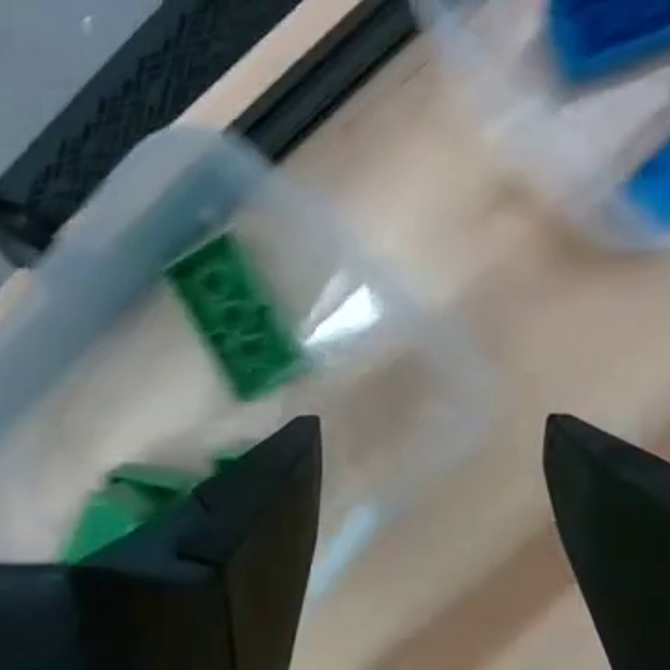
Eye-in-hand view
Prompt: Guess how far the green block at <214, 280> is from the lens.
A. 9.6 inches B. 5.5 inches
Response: A. 9.6 inches

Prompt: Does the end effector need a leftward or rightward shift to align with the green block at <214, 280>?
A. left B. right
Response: A. left

